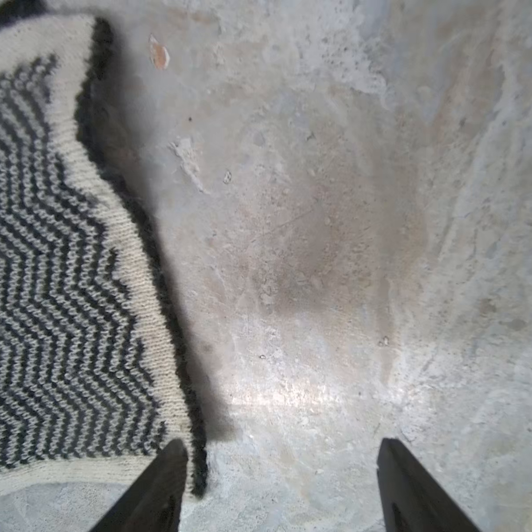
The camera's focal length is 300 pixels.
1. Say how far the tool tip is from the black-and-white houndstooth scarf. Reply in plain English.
Something like 16.7 cm.
